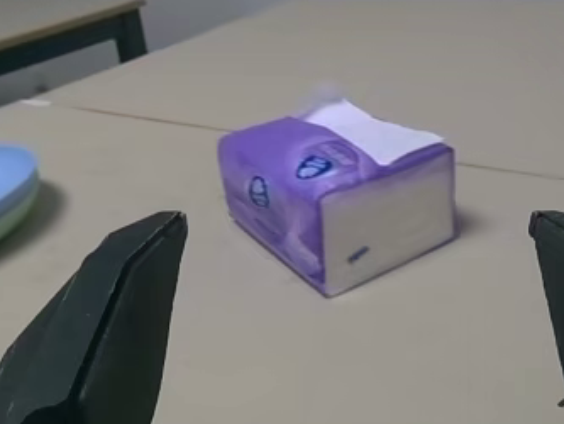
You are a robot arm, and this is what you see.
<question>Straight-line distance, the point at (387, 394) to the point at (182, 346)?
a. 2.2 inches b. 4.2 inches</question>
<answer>b</answer>
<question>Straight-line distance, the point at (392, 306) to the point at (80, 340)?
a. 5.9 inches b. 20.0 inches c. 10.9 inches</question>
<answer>c</answer>
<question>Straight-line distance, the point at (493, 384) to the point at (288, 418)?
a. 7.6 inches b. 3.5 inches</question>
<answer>b</answer>
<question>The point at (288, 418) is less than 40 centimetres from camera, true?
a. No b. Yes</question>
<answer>b</answer>
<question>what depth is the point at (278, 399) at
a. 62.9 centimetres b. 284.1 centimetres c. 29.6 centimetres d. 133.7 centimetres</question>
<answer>c</answer>
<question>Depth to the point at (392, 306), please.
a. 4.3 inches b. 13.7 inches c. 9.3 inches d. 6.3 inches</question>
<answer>b</answer>
